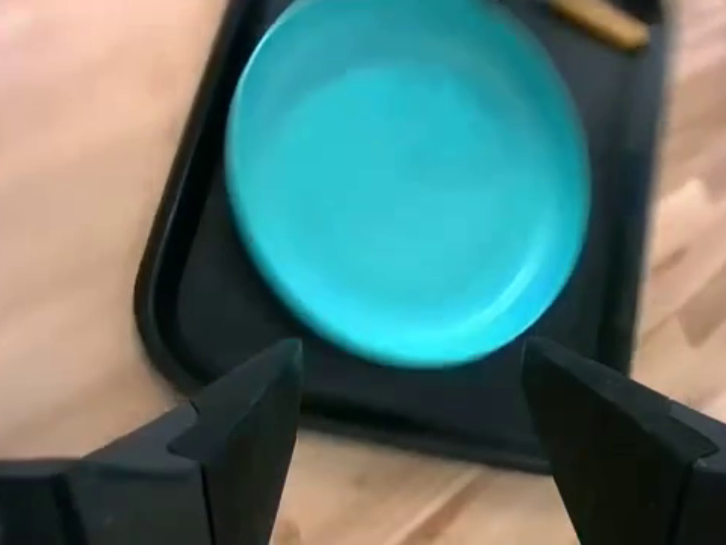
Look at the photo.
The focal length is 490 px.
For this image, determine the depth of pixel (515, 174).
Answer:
Maybe 36.6 cm.
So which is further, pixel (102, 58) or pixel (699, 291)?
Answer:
pixel (699, 291)
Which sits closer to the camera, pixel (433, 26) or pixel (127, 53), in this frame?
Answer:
Pixel (127, 53), by the look of it.
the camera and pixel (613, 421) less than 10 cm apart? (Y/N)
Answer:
Y
